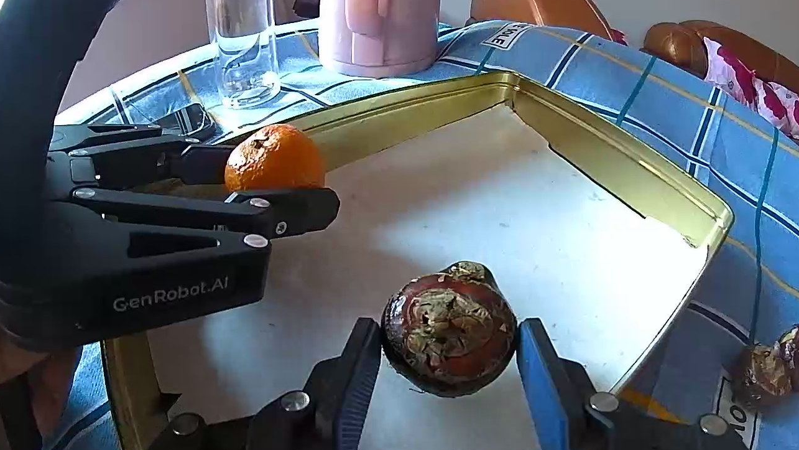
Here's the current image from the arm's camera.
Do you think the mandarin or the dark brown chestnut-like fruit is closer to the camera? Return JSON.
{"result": "dark brown chestnut-like fruit"}
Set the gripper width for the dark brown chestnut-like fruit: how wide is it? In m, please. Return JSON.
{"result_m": 0.041}
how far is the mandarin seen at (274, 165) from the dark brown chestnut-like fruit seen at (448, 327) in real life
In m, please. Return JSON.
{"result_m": 0.094}
